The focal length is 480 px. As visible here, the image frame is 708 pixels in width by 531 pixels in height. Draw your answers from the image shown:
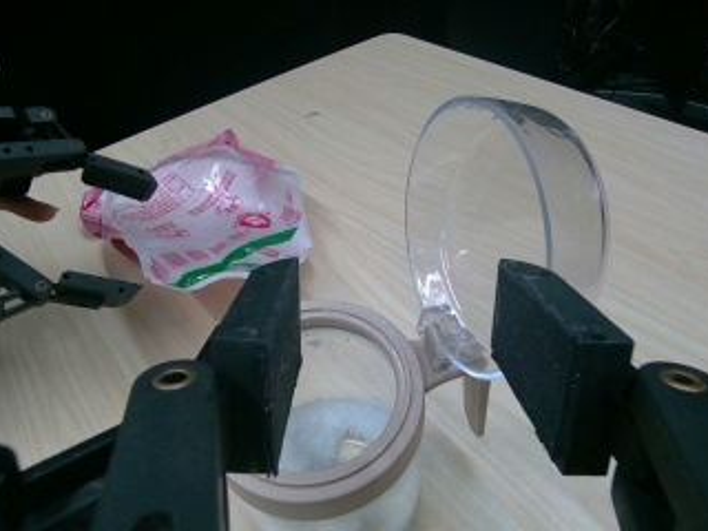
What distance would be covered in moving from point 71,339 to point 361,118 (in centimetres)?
32.6

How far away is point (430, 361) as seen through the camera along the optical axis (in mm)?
173

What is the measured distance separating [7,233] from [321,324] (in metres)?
0.35

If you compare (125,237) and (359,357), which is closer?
(359,357)

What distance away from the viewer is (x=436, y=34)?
1.47m

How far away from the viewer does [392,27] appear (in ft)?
4.81

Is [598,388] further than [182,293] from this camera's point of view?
No

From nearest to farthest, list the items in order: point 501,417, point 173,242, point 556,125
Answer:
point 556,125, point 501,417, point 173,242

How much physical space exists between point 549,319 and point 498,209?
8.7 centimetres

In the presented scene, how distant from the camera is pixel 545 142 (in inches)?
4.25

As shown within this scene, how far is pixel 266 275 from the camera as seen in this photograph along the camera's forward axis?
0.306 feet

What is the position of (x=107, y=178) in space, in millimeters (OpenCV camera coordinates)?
(-147, -52, 287)

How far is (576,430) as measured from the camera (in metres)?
0.07

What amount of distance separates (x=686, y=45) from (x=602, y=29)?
39.6cm

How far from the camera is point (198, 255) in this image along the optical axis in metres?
0.28

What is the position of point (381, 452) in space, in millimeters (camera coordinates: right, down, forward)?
(9, 59, 152)

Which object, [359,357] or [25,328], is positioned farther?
[25,328]

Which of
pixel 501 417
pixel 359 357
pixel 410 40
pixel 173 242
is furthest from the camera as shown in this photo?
pixel 410 40

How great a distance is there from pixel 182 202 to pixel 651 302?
0.31 meters

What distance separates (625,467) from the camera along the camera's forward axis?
6.9cm

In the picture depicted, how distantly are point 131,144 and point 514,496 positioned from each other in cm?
46.0

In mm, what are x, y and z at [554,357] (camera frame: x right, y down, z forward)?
(31, 14, 75)

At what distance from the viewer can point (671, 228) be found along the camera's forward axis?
0.34m
